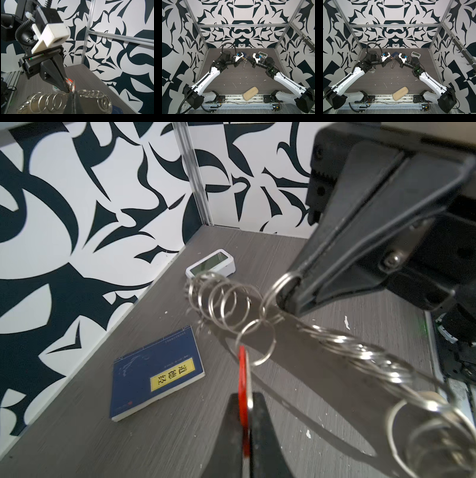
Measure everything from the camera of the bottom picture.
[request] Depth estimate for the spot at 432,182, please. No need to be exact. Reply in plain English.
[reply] Roughly 3 inches.
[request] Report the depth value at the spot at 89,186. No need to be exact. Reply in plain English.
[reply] I'd estimate 18 inches.
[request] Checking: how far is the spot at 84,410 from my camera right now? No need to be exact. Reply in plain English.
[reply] The depth is 17 inches.
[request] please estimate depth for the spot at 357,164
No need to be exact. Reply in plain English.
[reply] The spot at 357,164 sits about 3 inches away.
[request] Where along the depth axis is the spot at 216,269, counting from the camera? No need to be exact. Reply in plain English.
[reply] About 22 inches.
